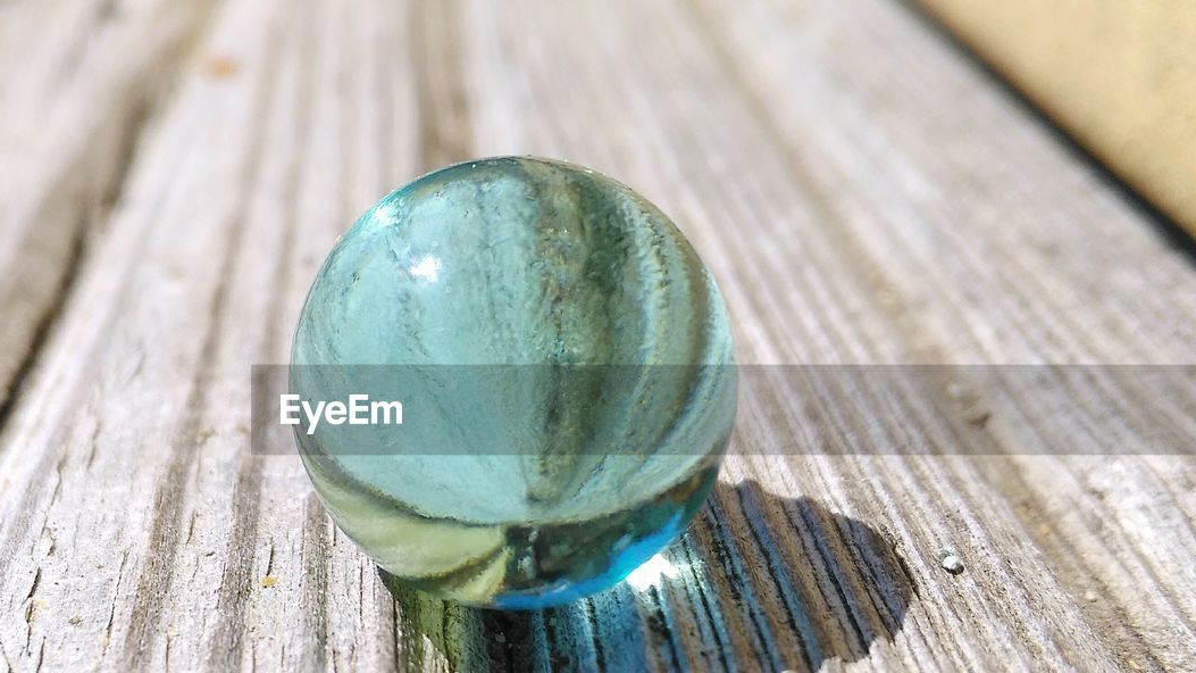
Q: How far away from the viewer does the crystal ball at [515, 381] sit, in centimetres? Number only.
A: 5.5
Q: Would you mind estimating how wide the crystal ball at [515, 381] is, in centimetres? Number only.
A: 1.6
